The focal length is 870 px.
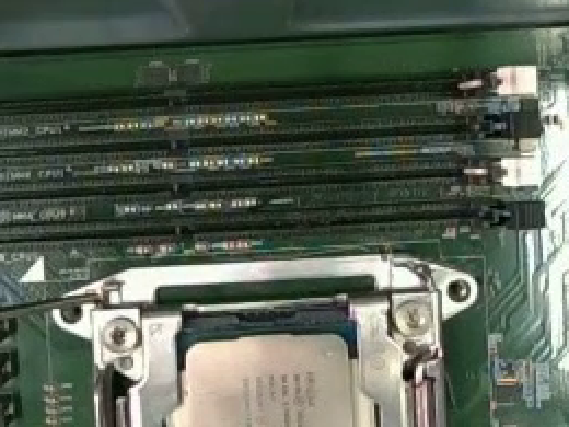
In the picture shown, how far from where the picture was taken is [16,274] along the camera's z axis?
0.702ft

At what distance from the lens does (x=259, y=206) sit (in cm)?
21.3

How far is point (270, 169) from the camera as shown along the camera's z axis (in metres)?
0.21

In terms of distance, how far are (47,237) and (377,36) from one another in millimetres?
94

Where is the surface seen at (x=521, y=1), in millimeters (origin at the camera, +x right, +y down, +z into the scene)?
(49, -44, 178)

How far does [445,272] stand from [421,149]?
31 millimetres

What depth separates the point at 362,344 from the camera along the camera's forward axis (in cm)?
21.0

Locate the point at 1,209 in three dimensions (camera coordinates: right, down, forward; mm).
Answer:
(-69, -1, 211)

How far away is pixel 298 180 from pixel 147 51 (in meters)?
0.05

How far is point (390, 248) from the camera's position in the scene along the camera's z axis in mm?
214

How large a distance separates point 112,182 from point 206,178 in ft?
0.08

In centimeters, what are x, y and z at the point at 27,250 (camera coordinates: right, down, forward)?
(-6.3, 0.9, 21.3)

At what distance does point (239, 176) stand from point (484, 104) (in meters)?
0.06

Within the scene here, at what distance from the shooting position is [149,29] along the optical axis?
0.19m

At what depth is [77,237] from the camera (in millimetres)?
213

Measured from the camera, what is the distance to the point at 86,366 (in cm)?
21.6

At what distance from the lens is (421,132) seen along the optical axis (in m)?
0.21
